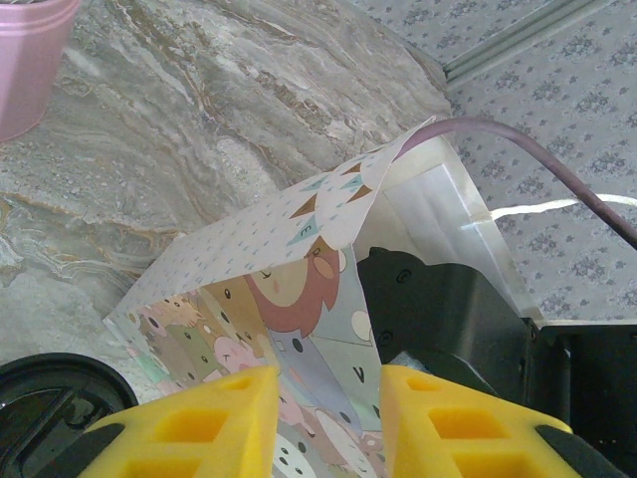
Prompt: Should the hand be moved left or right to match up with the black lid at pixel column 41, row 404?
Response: Left!

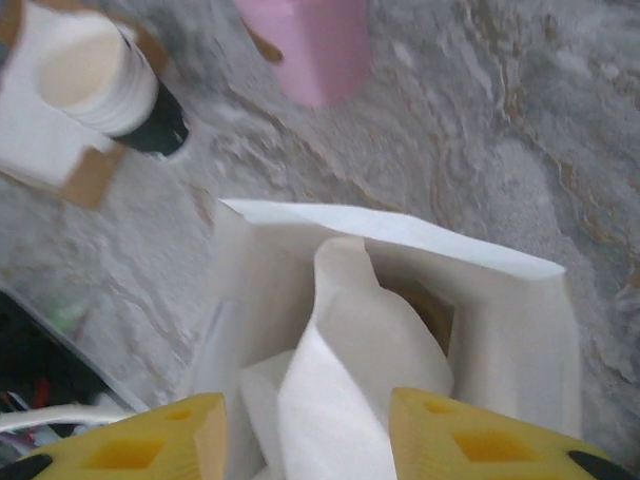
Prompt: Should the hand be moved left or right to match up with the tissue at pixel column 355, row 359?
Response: Right!

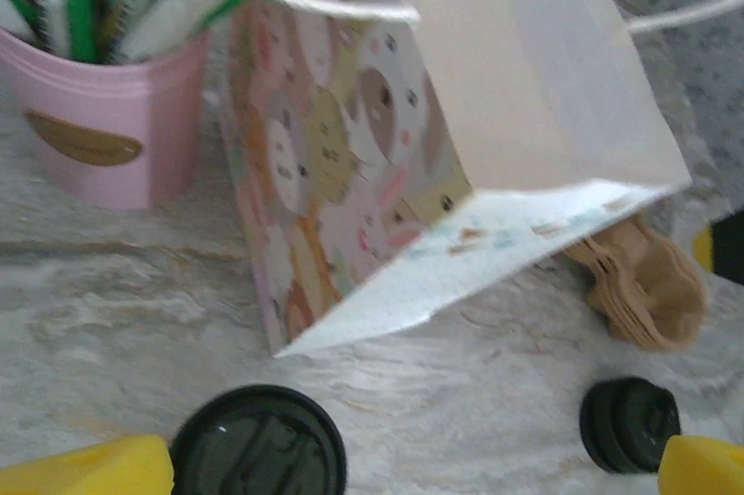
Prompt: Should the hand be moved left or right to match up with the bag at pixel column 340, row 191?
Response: Left!

